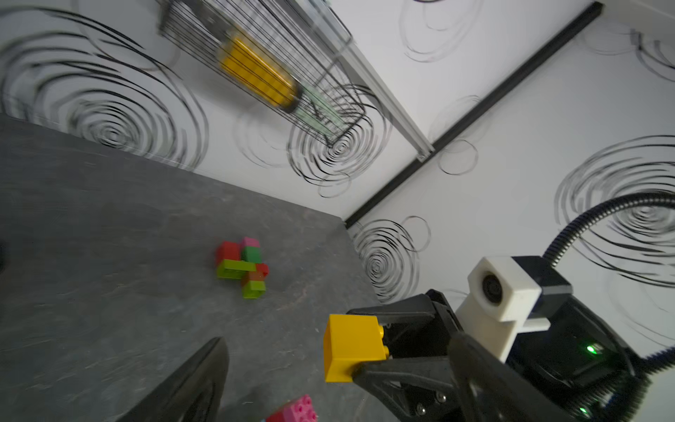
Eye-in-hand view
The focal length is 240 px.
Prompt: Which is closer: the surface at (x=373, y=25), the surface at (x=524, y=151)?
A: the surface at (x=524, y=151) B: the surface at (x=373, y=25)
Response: B: the surface at (x=373, y=25)

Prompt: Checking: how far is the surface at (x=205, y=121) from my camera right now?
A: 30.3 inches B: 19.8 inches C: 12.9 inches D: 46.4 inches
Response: B: 19.8 inches

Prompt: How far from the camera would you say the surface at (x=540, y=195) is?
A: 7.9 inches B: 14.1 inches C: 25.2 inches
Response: C: 25.2 inches

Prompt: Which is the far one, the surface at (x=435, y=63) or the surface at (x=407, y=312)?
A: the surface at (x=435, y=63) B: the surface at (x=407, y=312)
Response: A: the surface at (x=435, y=63)

